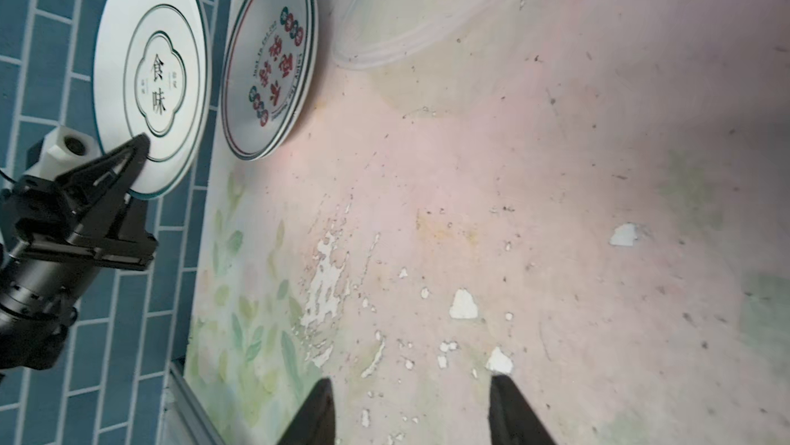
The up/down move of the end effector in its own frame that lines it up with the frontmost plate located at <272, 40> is 0.022 m up.
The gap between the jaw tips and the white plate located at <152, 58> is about 0.315 m.
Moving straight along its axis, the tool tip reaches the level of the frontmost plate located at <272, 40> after 0.394 m.
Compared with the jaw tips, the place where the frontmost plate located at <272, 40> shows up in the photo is higher.
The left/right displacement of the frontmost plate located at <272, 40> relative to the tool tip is 0.155 m left.
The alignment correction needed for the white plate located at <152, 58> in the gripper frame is 0.200 m left and 0.031 m up.
